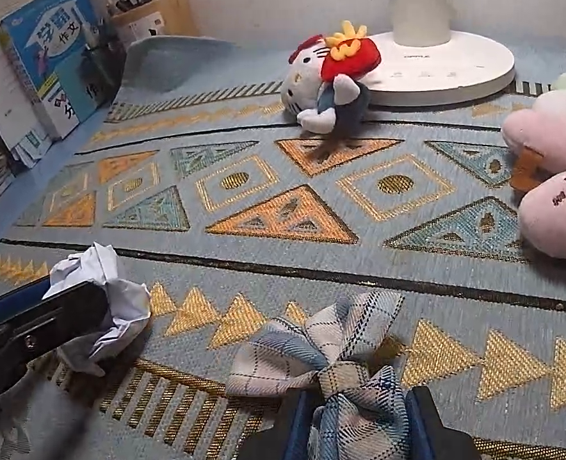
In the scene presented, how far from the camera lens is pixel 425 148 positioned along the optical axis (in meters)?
0.211

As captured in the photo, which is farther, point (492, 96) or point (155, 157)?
point (155, 157)

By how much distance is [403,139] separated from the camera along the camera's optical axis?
0.224 m

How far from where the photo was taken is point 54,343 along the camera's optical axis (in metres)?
0.122

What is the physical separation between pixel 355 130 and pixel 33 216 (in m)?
0.302

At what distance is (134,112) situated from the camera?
16.86 inches

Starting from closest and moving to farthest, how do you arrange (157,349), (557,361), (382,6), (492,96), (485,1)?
(557,361) → (157,349) → (492,96) → (485,1) → (382,6)

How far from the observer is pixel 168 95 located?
0.428 meters

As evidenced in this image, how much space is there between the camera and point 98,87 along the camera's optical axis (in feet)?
1.712

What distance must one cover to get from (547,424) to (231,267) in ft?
0.486

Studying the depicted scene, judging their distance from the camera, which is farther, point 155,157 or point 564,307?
point 155,157

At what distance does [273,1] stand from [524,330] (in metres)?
0.414

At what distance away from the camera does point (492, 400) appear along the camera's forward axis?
104 mm

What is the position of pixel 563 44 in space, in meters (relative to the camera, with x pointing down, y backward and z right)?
(-0.195, -0.280, 0.252)

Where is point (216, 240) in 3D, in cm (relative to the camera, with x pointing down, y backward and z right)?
(0.5, -20.3, -3.4)

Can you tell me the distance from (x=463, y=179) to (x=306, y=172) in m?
0.086

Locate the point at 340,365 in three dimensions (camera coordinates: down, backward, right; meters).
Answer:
(0.040, -0.111, 0.017)

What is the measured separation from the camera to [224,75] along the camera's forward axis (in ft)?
1.347

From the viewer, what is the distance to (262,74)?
1.235 feet

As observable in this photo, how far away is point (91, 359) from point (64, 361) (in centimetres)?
1.6

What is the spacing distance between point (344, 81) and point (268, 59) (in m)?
0.234

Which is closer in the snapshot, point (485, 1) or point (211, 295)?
point (211, 295)

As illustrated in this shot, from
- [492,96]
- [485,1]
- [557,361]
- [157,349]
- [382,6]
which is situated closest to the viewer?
[557,361]
